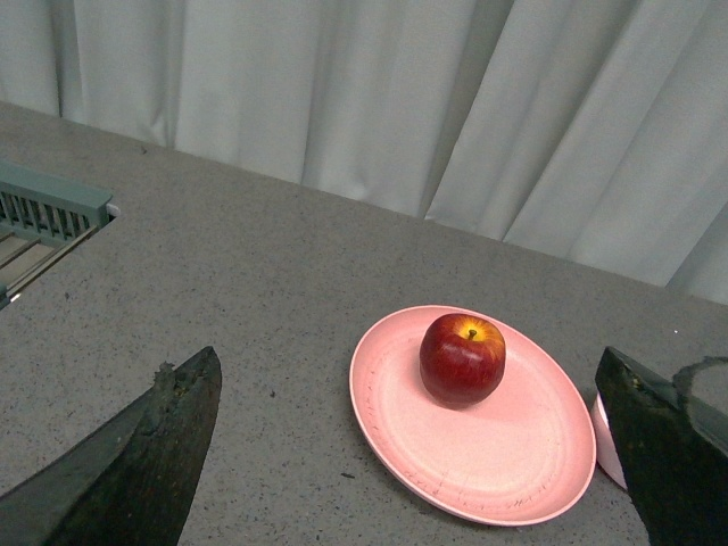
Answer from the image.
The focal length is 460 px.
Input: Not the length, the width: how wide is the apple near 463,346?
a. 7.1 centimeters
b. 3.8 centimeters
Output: a
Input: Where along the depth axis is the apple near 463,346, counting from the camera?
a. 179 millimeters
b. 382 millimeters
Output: b
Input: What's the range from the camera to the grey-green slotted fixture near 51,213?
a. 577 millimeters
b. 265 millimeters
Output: a
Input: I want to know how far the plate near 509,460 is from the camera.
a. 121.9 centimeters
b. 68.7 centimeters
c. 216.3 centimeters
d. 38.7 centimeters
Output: d
